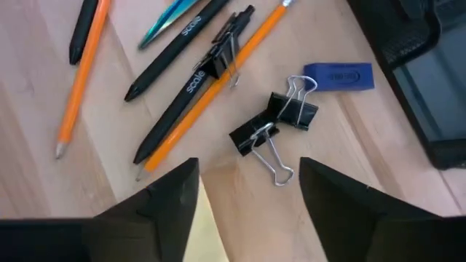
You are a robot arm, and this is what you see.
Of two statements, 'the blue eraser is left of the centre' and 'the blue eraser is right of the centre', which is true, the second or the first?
the second
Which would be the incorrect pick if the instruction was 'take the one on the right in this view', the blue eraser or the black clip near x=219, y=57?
the black clip
